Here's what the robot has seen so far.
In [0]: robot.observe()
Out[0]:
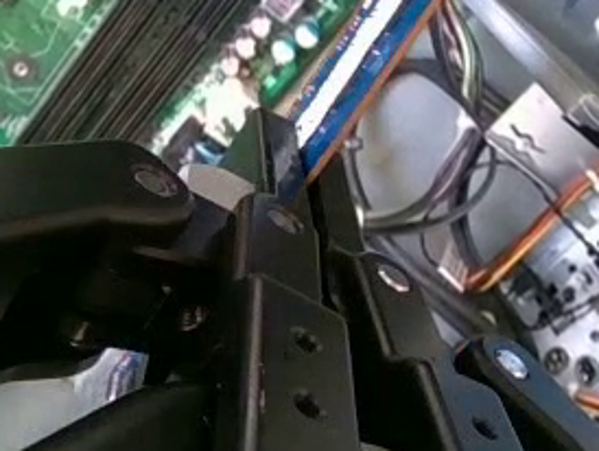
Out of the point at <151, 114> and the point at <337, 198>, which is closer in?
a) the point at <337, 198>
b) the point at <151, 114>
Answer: a
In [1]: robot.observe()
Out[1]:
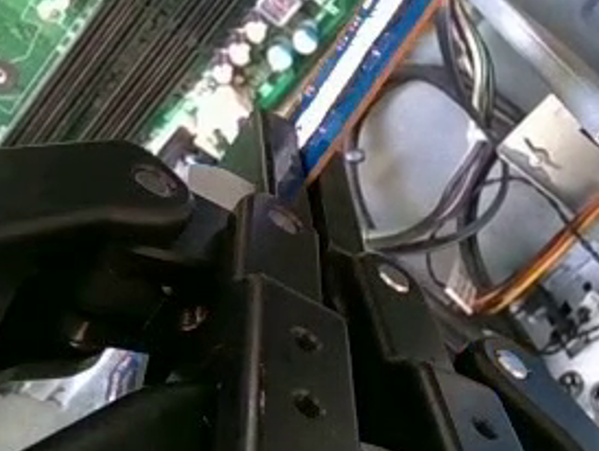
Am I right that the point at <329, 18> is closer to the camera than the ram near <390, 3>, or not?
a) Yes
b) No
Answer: b
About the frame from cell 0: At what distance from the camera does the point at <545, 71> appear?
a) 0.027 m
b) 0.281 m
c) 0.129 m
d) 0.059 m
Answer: b
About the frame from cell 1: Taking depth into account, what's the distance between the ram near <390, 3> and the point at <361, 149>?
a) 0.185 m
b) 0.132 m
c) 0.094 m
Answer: a
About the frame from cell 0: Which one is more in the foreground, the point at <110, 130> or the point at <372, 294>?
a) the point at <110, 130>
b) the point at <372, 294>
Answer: b
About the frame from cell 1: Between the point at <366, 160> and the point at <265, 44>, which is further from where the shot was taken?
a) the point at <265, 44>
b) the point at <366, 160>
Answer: b
